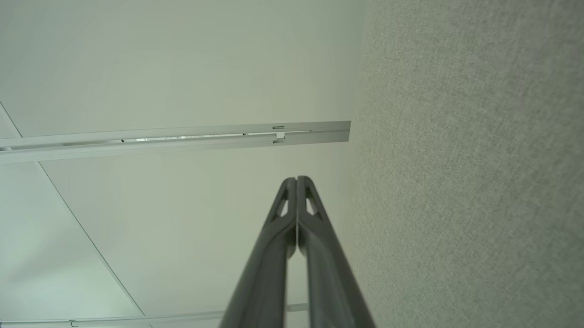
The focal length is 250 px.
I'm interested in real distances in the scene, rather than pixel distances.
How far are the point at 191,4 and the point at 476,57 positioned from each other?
63.0cm

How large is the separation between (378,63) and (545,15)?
188 millimetres

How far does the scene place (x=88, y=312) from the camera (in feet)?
3.964

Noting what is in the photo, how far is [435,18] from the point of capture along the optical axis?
0.593 ft

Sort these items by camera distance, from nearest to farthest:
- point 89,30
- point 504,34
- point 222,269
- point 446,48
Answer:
1. point 504,34
2. point 446,48
3. point 89,30
4. point 222,269

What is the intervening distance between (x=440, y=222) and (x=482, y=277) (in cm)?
4.5

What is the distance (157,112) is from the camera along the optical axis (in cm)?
69.8

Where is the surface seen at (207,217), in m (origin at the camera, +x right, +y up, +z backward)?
(-0.323, -0.204, -0.925)

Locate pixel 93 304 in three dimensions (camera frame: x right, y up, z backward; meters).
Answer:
(-0.994, -0.709, -1.170)

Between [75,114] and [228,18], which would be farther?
[75,114]

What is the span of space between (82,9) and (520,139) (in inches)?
32.77

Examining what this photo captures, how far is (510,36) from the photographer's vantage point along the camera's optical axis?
0.124 m

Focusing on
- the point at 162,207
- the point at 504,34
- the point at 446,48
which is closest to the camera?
the point at 504,34

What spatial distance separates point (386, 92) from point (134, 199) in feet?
2.985

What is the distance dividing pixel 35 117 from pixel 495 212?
1045 mm

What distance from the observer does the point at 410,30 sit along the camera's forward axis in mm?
215

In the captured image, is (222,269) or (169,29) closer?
(169,29)

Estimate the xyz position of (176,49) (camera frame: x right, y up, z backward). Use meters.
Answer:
(-0.296, 0.294, -0.615)

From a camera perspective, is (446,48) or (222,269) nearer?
(446,48)

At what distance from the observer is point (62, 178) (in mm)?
788

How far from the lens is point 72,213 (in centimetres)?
86.4

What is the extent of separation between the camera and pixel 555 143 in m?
0.108

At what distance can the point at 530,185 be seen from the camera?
0.395 ft
